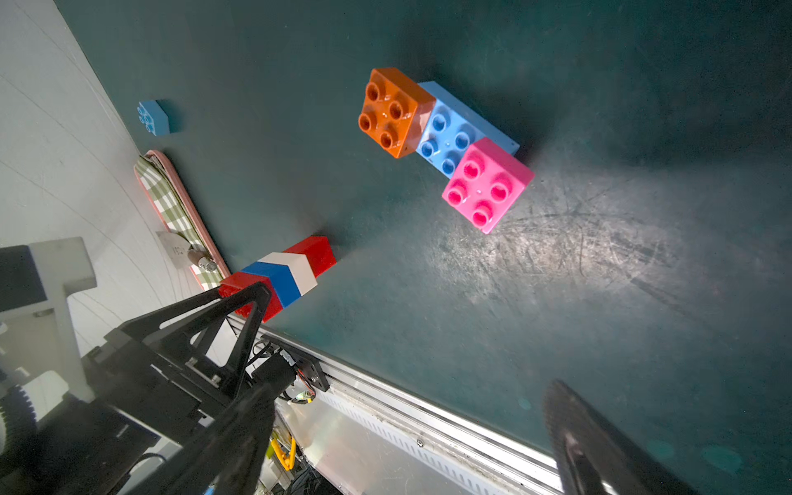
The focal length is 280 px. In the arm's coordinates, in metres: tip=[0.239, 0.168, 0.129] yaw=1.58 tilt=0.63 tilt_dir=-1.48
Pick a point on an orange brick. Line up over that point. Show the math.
Orange brick: pixel (393, 112)
Spot straight below the gripper: (511, 247)
Gap right in the picture ~ -0.062 m
Gap up in the picture ~ 0.076 m
Picture right, in the arm's axes = (cos(yaw), sin(yaw)) = (cos(1.58), sin(1.58)) = (-0.009, 1.000)
Picture up, in the arm's axes = (-sin(yaw), cos(yaw)) = (-1.000, -0.009)
Move = gap right * picture right + gap up * picture up = -0.062 * (-0.009, 1.000) + 0.076 * (-1.000, -0.009) = (-0.075, -0.063) m
Target = tip + move = (0.239, 0.168) + (-0.075, -0.063) = (0.164, 0.105) m
Distance to move = sqrt((-0.075)**2 + (-0.063)**2) = 0.098 m
Lined up to begin with (within 0.02 m)? 0.098 >= 0.02, so no
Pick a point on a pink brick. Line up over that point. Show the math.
Pink brick: pixel (486, 183)
Spot straight below the gripper: (511, 247)
Gap right in the picture ~ -0.010 m
Gap up in the picture ~ 0.048 m
Picture right, in the arm's axes = (cos(yaw), sin(yaw)) = (cos(1.58), sin(1.58)) = (-0.009, 1.000)
Picture up, in the arm's axes = (-sin(yaw), cos(yaw)) = (-1.000, -0.009)
Move = gap right * picture right + gap up * picture up = -0.010 * (-0.009, 1.000) + 0.048 * (-1.000, -0.009) = (-0.048, -0.010) m
Target = tip + move = (0.239, 0.168) + (-0.048, -0.010) = (0.191, 0.158) m
Distance to move = sqrt((-0.048)**2 + (-0.010)**2) = 0.049 m
Lined up to begin with (within 0.02 m)? 0.049 >= 0.02, so no
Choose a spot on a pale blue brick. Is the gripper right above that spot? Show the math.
Pale blue brick: pixel (449, 137)
Spot straight below the gripper: (511, 247)
Gap right in the picture ~ -0.040 m
Gap up in the picture ~ 0.062 m
Picture right, in the arm's axes = (cos(yaw), sin(yaw)) = (cos(1.58), sin(1.58)) = (-0.009, 1.000)
Picture up, in the arm's axes = (-sin(yaw), cos(yaw)) = (-1.000, -0.009)
Move = gap right * picture right + gap up * picture up = -0.040 * (-0.009, 1.000) + 0.062 * (-1.000, -0.009) = (-0.062, -0.041) m
Target = tip + move = (0.239, 0.168) + (-0.062, -0.041) = (0.177, 0.127) m
Distance to move = sqrt((-0.062)**2 + (-0.041)**2) = 0.074 m
Lined up (within 0.02 m)? 0.074 >= 0.02, so no
